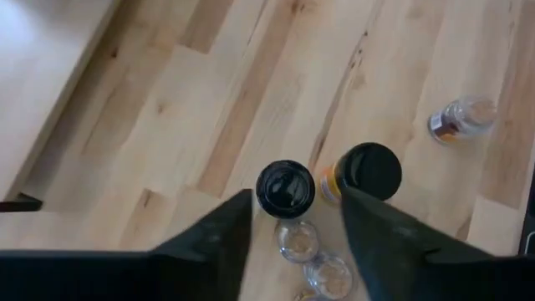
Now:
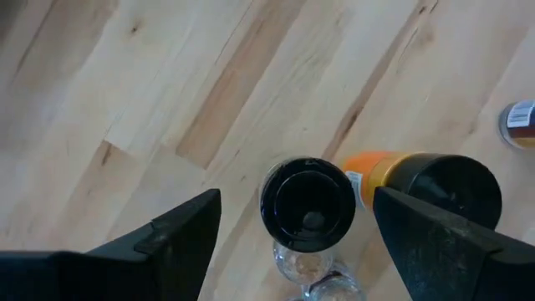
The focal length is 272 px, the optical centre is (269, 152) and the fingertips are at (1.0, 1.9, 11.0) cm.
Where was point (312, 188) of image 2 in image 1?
[287, 177]
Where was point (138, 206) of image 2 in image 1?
[174, 232]
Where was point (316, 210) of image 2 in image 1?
[293, 189]
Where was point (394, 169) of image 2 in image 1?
[337, 163]
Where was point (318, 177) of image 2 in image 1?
[289, 169]
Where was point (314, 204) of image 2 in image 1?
[291, 186]
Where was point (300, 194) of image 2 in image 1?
[281, 182]
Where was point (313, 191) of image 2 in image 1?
[288, 179]
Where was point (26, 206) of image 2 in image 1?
[91, 244]
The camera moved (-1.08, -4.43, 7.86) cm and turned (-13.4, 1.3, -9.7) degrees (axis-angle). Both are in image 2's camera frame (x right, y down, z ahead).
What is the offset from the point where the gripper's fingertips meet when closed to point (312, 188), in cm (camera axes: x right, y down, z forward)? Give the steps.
In image 1: (287, 177)
Lens distortion: small
Without the rotation = (287, 177) rotated by (13.4, -1.3, 9.7) degrees = (282, 116)
Shift in y = 116 − 188 = -72 px
Pixels from centre = 116 − 152 = -36 px
Depth = (focal length × move down − pixels from centre × move ahead) / shift = (272 × (-4.43) − (-36) × 7.86) / (-72) = (-1204.96 − (-282.96)) / (-72) = -922 / (-72) = 12.8 cm
Right of the camera = (x − centre x) × depth / focal length = (312 − 269) × 12.8 / 272 = 2.0 cm
Down from the camera = (y − centre y) × depth / focal length = (188 − 152) × 12.8 / 272 = 1.7 cm
Offset = (right, down, depth) − fingertips = (2.0, 1.7, 12.8) − (1.0, 1.9, 11.0) = (1.0, -0.2, 1.8) cm
If I closed now, would that point be between the fingertips? no
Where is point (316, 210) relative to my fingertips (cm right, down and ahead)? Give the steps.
In image 1: (293, 189)
Lens distortion: small
Without the rotation = (293, 189) rotated by (13.4, -1.3, 9.7) degrees = (286, 128)
Shift in y = 128 − 210 = -82 px
Pixels from centre = 128 − 152 = -24 px
Depth = (focal length × move down − pixels from centre × move ahead) / shift = (272 × (-4.43) − (-24) × 7.86) / (-82) = (-1204.96 − (-188.64)) / (-82) = -1016.32 / (-82) = 12.4 cm
Right of the camera = (x − centre x) × depth / focal length = (316 − 269) × 12.4 / 272 = 2.1 cm
Down from the camera = (y − centre y) × depth / focal length = (210 − 152) × 12.4 / 272 = 2.6 cm
Offset = (right, down, depth) − fingertips = (2.1, 2.6, 12.4) − (1.0, 1.9, 11.0) = (1.1, 0.7, 1.4) cm
If I closed now, would that point be between the fingertips? maybe
